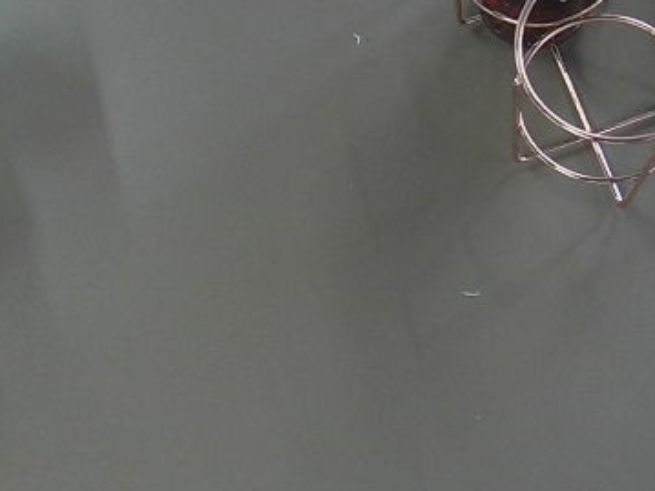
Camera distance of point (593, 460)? Somewhere near 42.1 centimeters.
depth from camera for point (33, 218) 51.1 centimeters.
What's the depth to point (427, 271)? Close to 45.9 centimeters.
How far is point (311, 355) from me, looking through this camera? Close to 46.2 centimeters.
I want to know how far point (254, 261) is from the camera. Point (254, 261) sits about 47.9 centimeters away.
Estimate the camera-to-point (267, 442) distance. Approximately 45.7 centimeters.
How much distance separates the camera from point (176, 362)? Somewhere near 47.6 centimeters.
